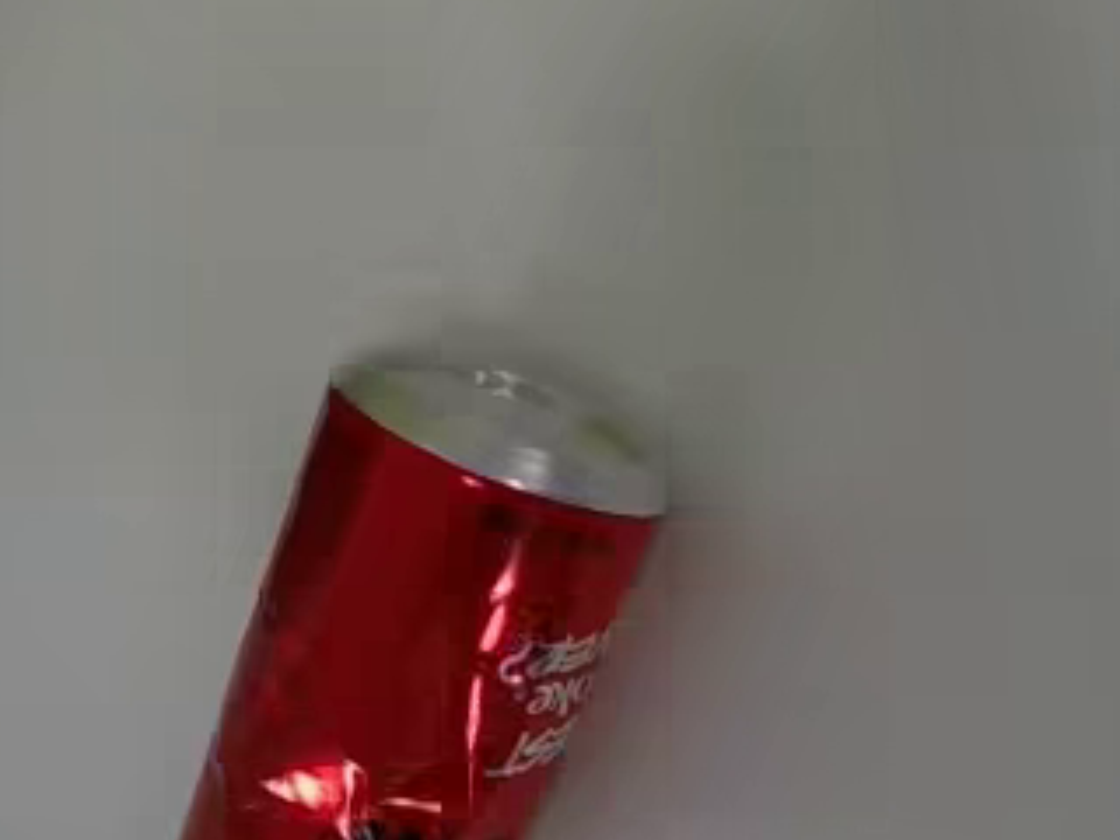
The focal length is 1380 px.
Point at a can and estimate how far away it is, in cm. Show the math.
Pixel: (418, 729)
Edge pixels: (240, 655), (553, 777)
Size in pixels = √((553 − 240)² + (777 − 655)²) = 336 px
True size ≈ 4.9 cm
Distance = focal length × true size ÷ size in pixels = 1380 × 4.9 ÷ 336 = 20.1 cm
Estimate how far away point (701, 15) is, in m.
0.208
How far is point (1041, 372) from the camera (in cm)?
19.3
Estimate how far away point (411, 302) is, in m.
0.237
